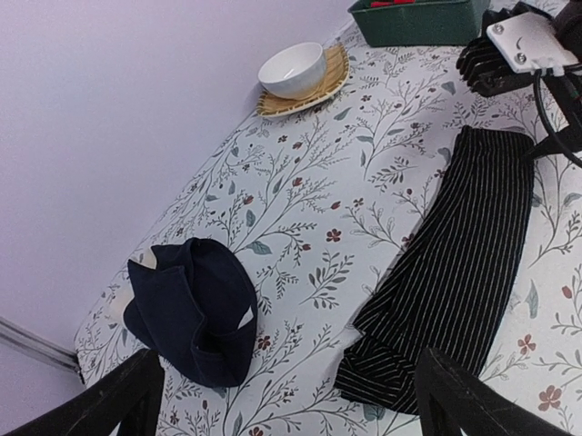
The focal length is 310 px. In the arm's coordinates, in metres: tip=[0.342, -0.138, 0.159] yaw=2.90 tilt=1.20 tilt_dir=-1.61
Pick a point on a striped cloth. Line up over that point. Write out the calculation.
Striped cloth: at (443, 297)
Going straight down, the gripper lands at: (380, 398)
Gap right in the picture ≈ 0.059 m
Gap up in the picture ≈ 0.067 m
Picture right, in the arm's axes = (cos(yaw), sin(yaw)) = (cos(2.90), sin(2.90)) = (-0.971, 0.239)
Picture up, in the arm's axes = (-sin(yaw), cos(yaw)) = (-0.239, -0.971)
Move = gap right * picture right + gap up * picture up = 0.059 * (-0.971, 0.239) + 0.067 * (-0.239, -0.971) = (-0.073, -0.051) m
Goal = tip + move = (0.342, -0.138) + (-0.073, -0.051) = (0.269, -0.189) m
Distance to move = sqrt((-0.073)^2 + (-0.051)^2) = 0.089 m
Lined up before moving (within 0.02 m)? 0.089 >= 0.02, so no
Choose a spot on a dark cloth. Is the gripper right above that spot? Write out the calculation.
Dark cloth: at (186, 311)
Going straight down, the gripper lands at: (380, 398)
Gap right in the picture ≈ -0.200 m
Gap up in the picture ≈ 0.104 m
Picture right, in the arm's axes = (cos(yaw), sin(yaw)) = (cos(2.90), sin(2.90)) = (-0.971, 0.239)
Picture up, in the arm's axes = (-sin(yaw), cos(yaw)) = (-0.239, -0.971)
Move = gap right * picture right + gap up * picture up = -0.200 * (-0.971, 0.239) + 0.104 * (-0.239, -0.971) = (0.169, -0.149) m
Goal = tip + move = (0.342, -0.138) + (0.169, -0.149) = (0.511, -0.287) m
Distance to move = sqrt(0.169^2 + (-0.149)^2) = 0.225 m
Lined up (within 0.02 m)? 0.225 >= 0.02, so no
